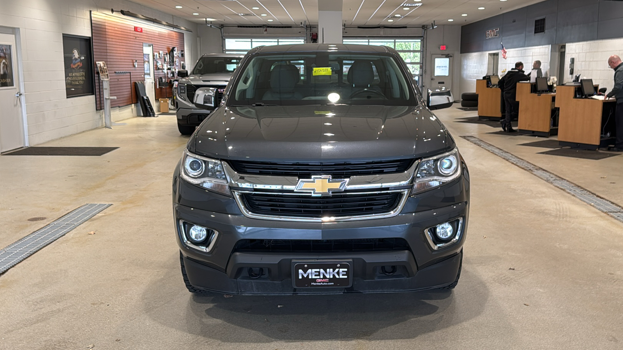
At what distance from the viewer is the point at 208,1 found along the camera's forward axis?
1651cm

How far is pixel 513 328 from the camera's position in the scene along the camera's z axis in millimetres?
2779

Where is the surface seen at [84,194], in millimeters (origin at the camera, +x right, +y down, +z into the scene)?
(-2483, 211, 6003)

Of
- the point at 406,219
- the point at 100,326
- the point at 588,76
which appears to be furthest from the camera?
the point at 588,76

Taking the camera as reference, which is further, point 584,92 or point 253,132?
point 584,92

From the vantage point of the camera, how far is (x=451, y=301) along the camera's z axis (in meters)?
3.11

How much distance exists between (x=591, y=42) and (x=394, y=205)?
12.1 metres

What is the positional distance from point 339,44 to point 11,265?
110 inches

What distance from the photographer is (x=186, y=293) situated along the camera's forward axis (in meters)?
3.29

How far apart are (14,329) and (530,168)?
264 inches

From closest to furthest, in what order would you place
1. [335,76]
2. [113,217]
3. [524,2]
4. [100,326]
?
[100,326] < [335,76] < [113,217] < [524,2]

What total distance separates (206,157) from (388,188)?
878mm

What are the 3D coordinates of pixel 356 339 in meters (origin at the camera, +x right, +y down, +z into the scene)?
(0.22, 0.82, 2.69)

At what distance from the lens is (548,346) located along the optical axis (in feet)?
8.49

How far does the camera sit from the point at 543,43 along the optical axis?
1544cm

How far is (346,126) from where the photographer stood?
2.71m

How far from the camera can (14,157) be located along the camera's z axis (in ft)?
28.8

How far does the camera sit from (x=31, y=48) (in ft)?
33.4

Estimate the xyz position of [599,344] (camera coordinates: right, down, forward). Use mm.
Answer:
(1396, 823, 2594)

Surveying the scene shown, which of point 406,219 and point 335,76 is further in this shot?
point 335,76

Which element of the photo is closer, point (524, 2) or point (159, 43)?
point (524, 2)

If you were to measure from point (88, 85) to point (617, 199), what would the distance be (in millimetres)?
11511

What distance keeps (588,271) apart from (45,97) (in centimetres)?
1026
